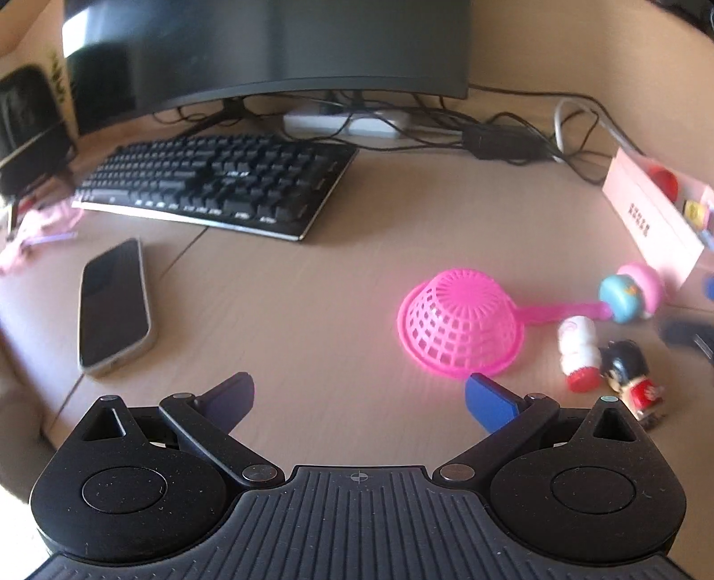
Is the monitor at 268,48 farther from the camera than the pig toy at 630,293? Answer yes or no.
yes

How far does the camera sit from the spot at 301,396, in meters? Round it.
0.18 m

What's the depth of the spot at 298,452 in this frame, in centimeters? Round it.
16 cm

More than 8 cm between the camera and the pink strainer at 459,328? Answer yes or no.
yes

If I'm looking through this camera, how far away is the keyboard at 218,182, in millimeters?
292 mm

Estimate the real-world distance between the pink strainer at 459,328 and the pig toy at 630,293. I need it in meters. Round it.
0.15 m

